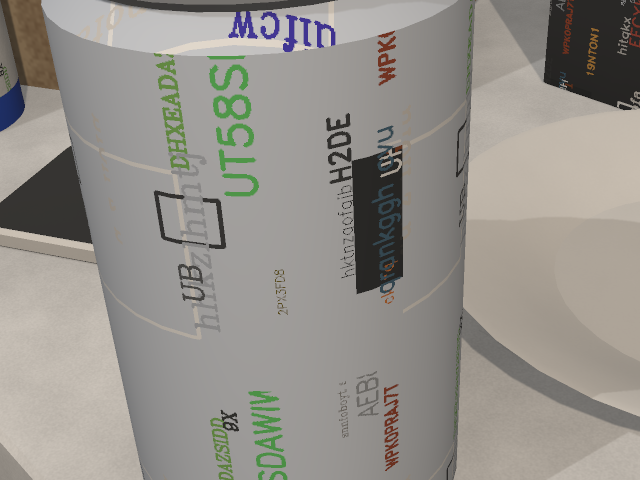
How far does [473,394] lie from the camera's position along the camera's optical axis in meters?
0.271

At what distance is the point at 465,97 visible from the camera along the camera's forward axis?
0.583 ft

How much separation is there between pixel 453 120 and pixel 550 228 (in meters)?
0.165

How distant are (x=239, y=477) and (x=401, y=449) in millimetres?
35

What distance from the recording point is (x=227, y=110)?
0.152m

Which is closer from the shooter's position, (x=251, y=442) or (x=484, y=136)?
(x=251, y=442)

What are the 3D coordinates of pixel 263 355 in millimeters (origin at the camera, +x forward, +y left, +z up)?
(179, 11, -22)

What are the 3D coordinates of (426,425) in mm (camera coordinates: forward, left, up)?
(207, -23, -40)

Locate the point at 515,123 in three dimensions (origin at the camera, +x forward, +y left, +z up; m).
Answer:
(0.411, -0.084, 0.050)

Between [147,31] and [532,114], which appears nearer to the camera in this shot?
[147,31]

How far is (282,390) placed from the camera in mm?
184

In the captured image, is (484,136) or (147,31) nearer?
(147,31)

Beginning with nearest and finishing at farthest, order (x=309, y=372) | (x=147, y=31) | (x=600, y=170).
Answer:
(x=147, y=31) → (x=309, y=372) → (x=600, y=170)

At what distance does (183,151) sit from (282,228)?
21 millimetres

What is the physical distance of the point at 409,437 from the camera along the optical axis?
0.204 metres

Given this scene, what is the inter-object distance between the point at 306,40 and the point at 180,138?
27 mm

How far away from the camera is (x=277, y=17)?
14.8 cm

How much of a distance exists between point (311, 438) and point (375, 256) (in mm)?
43

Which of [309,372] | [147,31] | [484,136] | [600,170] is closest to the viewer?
[147,31]

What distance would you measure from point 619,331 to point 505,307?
3.7 cm

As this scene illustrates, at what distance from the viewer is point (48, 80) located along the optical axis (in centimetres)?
46.5

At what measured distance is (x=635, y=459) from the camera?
0.811ft

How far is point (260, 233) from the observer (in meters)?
0.164
